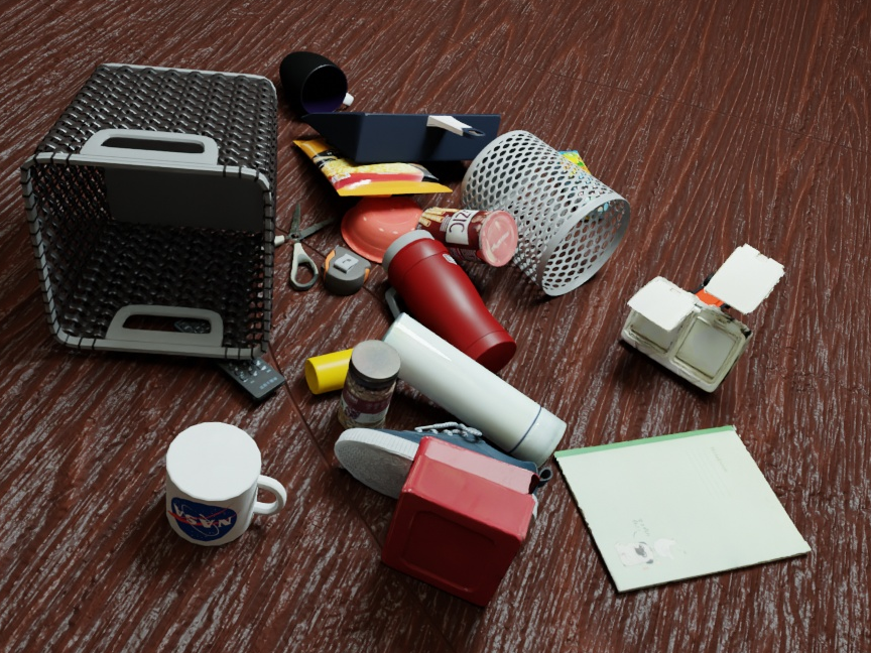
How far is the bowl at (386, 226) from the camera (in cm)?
127.2
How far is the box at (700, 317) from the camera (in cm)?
112.8
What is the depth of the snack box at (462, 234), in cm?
121.8
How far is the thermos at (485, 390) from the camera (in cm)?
105.6
